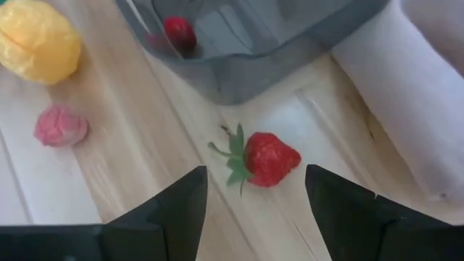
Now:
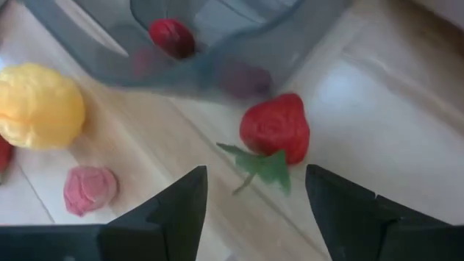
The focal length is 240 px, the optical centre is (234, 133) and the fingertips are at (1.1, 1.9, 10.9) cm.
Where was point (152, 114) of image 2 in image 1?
[140, 84]
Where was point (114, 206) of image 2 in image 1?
[77, 150]
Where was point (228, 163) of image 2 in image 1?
[192, 146]
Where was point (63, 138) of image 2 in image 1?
[53, 77]
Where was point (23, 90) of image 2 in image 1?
[37, 24]
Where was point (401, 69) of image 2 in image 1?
[329, 116]
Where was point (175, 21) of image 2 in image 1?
[187, 23]
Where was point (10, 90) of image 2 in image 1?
[25, 20]
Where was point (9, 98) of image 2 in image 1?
[22, 26]
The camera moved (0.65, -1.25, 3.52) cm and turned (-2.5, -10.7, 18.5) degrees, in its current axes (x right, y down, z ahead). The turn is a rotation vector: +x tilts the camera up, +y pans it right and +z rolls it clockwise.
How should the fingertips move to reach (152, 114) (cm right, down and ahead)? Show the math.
Match in image 1: (140, 84)
Lens distortion: small
Without the rotation = (140, 84) rotated by (2.5, 10.7, -18.5) degrees = (176, 100)
Parallax in x = 176 - 152 = 24 px
Pixels from centre = 176 - 234 = -58 px
Depth = (focal length * move right - pixels from centre * move ahead) / parallax = (240 * 0.65 - (-58) * 3.52) / 24 = (156 - (-204.16)) / 24 = 360.16 / 24 = 15.0 cm
Right of the camera = (x - centre x) * depth / focal length = (152 - 234) * 15.0 / 240 = -5.1 cm
Down from the camera = (y - centre y) * depth / focal length = (114 - 133) * 15.0 / 240 = -1.2 cm
From the fingertips = (right, down, depth) - fingertips = (-5.1, -1.2, 15.0) - (1.1, 1.9, 10.9) = (-6.2, -3.1, 4.1) cm
Would closing now pinch that exact spot? no
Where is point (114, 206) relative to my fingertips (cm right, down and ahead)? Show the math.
Match in image 1: (77, 150)
Lens distortion: small
Without the rotation = (77, 150) rotated by (2.5, 10.7, -18.5) degrees = (145, 176)
Parallax in x = 145 - 114 = 31 px
Pixels from centre = 145 - 234 = -89 px
Depth = (focal length * move right - pixels from centre * move ahead) / parallax = (240 * 0.65 - (-89) * 3.52) / 31 = (156 - (-313.28)) / 31 = 469.28 / 31 = 15.1 cm
Right of the camera ~ -7.7 cm
Down from the camera ~ 4.6 cm
From the fingertips = (right, down, depth) - fingertips = (-7.7, 4.6, 15.1) - (1.1, 1.9, 10.9) = (-8.8, 2.7, 4.2) cm
Would closing now pinch that exact spot? no
